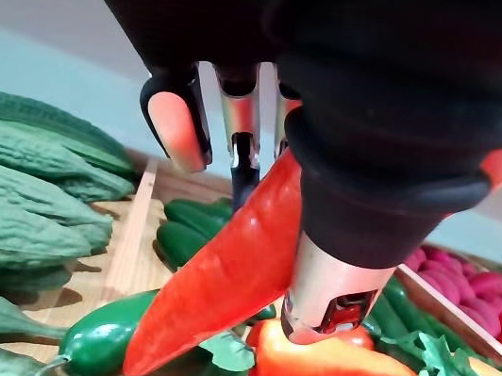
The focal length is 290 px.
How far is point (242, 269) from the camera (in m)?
0.107
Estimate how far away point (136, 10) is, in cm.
7.4
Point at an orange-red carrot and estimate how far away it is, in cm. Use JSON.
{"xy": [217, 272], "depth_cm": 11.3}
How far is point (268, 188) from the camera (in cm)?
9.5
